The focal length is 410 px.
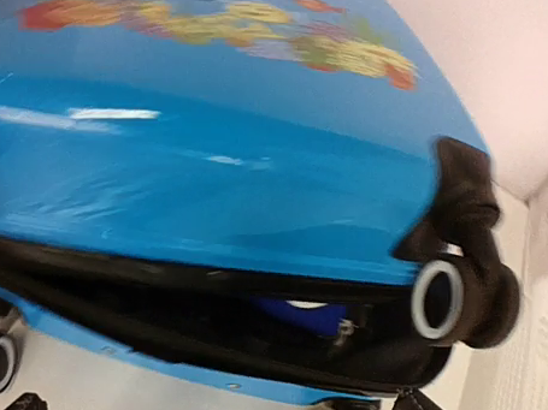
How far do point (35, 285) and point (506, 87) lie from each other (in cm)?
63.9

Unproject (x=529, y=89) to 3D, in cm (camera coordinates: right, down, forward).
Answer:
(38.9, -17.2, 53.2)

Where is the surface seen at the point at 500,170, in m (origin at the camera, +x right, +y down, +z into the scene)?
(0.389, -0.060, 0.638)

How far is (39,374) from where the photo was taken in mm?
289

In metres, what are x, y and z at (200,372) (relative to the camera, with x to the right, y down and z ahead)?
(-0.058, 0.137, 0.317)

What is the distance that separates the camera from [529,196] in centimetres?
64.2

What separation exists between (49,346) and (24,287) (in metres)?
0.15

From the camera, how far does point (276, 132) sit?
0.568 feet

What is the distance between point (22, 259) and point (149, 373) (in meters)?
0.18

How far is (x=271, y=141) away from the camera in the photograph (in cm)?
17.3

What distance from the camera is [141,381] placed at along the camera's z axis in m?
0.32

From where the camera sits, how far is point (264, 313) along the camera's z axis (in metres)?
0.25

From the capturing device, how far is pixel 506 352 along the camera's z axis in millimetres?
445

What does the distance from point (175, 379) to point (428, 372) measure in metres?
0.21

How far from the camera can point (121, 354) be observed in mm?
318

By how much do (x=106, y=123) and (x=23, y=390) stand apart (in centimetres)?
26.3

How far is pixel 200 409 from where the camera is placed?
1.043ft
